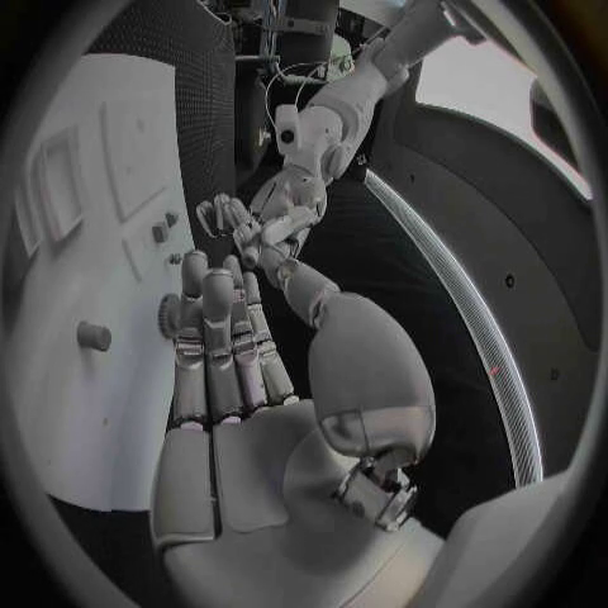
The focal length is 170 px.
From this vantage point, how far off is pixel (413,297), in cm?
130.7 centimeters
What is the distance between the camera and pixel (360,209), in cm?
218.0 centimeters
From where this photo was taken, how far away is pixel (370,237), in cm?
175.4 centimeters
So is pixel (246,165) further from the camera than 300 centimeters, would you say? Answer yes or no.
no
